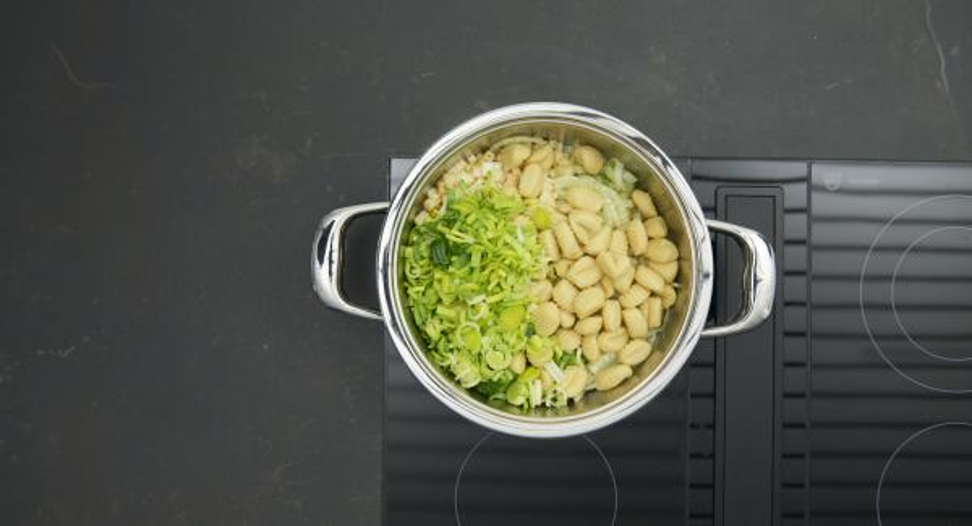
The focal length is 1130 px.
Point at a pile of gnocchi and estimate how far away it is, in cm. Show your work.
Location: (580, 259)
Edges: (525, 136), (629, 376)
Size in pixels = sqrt((629 - 525)**2 + (376 - 136)**2) = 262 px
Physical size ~ 20.5 cm
Distance = focal length * physical size / size in pixels = 1130 * 20.5 / 262 = 88.4 cm
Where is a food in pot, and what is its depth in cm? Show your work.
Location: (538, 272)
Edges: (415, 220), (661, 324)
Size in pixels = sqrt((661 - 415)**2 + (324 - 220)**2) = 267 px
Physical size ~ 20.9 cm
Distance = focal length * physical size / size in pixels = 1130 * 20.9 / 267 = 88.5 cm
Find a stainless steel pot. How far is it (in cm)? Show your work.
Location: (668, 206)
Edges: (315, 251), (775, 277)
Size in pixels = sqrt((775 - 315)**2 + (277 - 251)**2) = 461 px
Physical size ~ 34.6 cm
Distance = focal length * physical size / size in pixels = 1130 * 34.6 / 461 = 84.8 cm
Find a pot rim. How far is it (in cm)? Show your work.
Location: (460, 394)
Edges: (454, 410), (639, 131)
Size in pixels = sqrt((639 - 454)**2 + (410 - 131)**2) = 335 px
Physical size ~ 24.8 cm
Distance = focal length * physical size / size in pixels = 1130 * 24.8 / 335 = 83.7 cm
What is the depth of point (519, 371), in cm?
88.6
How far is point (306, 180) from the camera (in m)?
1.08
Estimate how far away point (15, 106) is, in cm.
108.6
